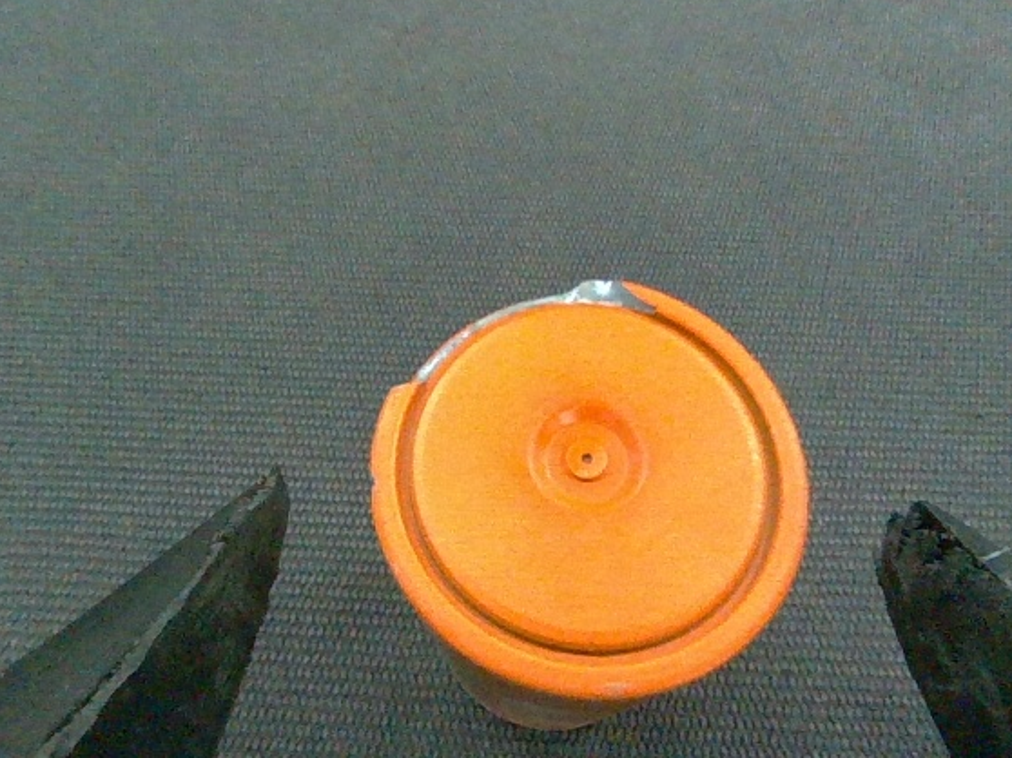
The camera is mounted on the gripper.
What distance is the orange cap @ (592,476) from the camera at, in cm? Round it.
7 centimeters
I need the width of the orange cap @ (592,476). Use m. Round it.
0.05 meters
